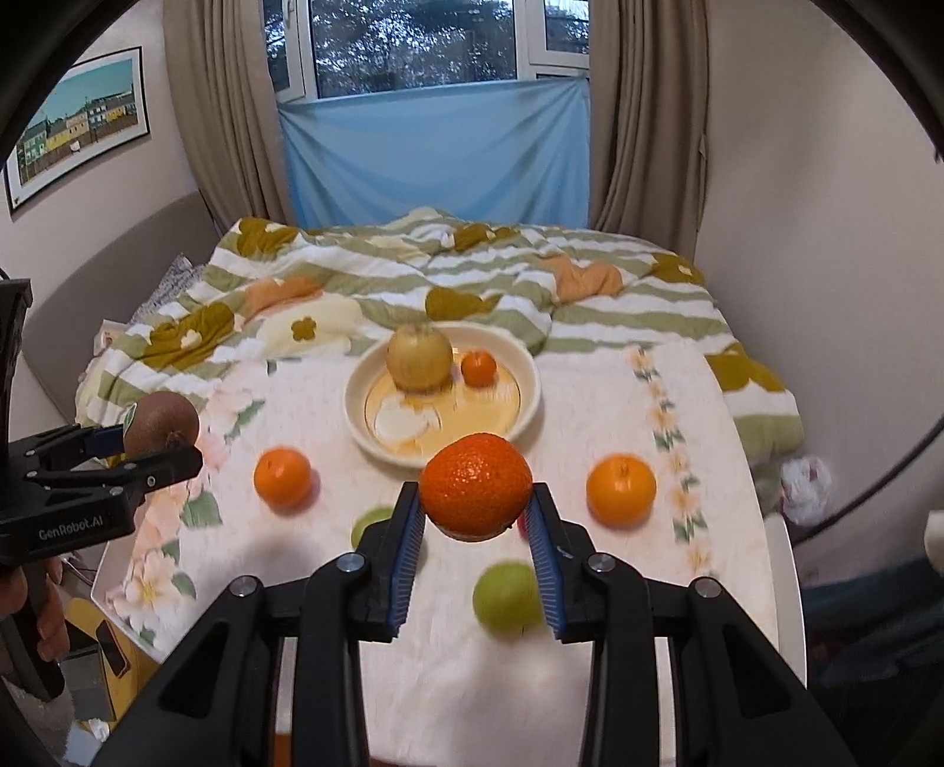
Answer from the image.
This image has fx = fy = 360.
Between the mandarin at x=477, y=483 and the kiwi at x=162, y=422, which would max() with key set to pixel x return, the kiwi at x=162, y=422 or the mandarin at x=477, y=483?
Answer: the mandarin
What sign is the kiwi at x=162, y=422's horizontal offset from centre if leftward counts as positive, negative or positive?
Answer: positive
